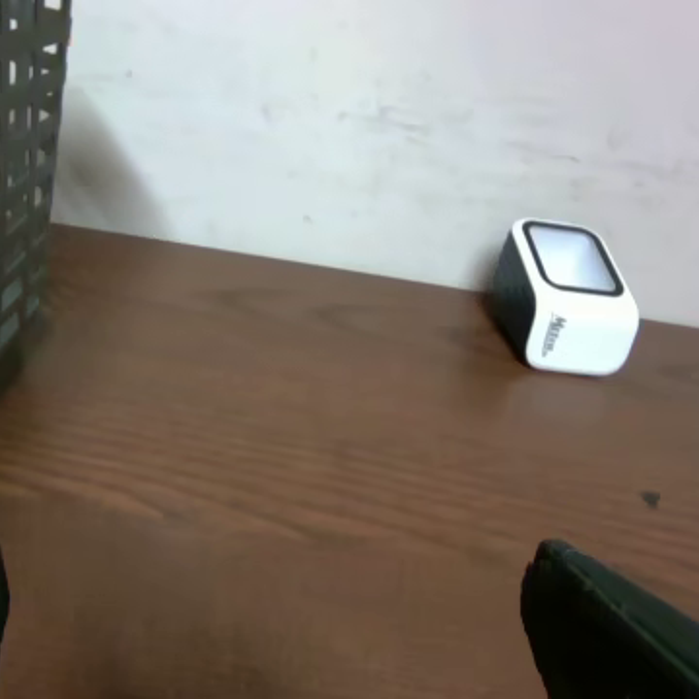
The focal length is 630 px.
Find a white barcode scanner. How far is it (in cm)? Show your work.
Pixel: (560, 301)
Edge pixels: (492, 289), (636, 305)
Span in the image = sqrt((636 - 492)^2 + (305 - 289)^2) = 145 px
Actual span: about 11.6 cm
Distance from the camera = focal length * actual span / span in the image = 630 * 11.6 / 145 = 50.4 cm
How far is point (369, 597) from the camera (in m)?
0.294
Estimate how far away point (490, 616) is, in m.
0.295
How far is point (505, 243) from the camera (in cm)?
55.0
